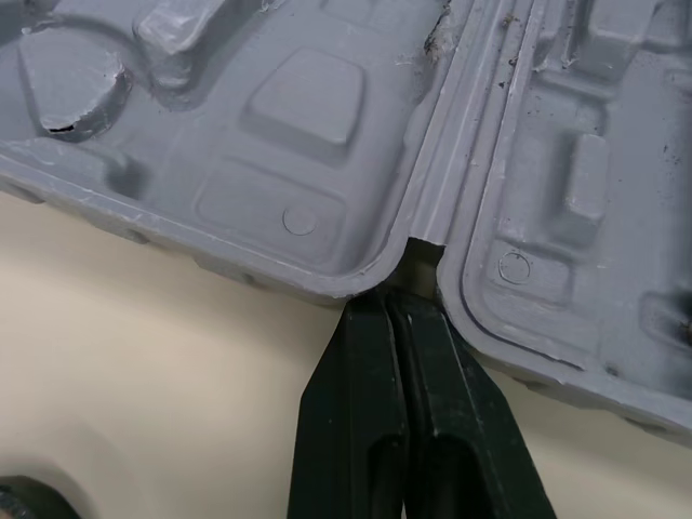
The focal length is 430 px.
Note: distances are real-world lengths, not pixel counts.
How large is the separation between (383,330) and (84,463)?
72mm

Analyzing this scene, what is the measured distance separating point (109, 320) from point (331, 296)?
0.058 m

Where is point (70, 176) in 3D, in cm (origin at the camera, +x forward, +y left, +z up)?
(8.0, 5.3, 1.6)

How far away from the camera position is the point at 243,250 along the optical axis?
78 mm

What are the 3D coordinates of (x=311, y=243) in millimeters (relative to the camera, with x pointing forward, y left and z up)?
(97, 9, 4)

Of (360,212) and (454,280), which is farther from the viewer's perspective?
(360,212)

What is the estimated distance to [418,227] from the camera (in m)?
0.081

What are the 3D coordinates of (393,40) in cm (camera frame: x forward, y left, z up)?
(11.9, -1.2, 6.2)

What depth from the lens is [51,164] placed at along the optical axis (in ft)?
0.263

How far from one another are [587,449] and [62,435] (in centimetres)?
11.4

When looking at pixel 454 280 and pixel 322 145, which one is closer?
pixel 454 280

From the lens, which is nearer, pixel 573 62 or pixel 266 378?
pixel 266 378

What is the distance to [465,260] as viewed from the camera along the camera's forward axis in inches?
3.17

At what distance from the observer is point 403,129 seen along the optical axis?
0.364ft

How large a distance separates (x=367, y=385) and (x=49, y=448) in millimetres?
76

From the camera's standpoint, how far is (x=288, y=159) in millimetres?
104

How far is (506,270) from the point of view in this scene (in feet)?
0.304

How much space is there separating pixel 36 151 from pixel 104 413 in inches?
2.22

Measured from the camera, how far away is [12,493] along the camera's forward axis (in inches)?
3.20

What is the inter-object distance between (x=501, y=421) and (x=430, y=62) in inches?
3.72

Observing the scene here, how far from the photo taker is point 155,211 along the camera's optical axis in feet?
0.254
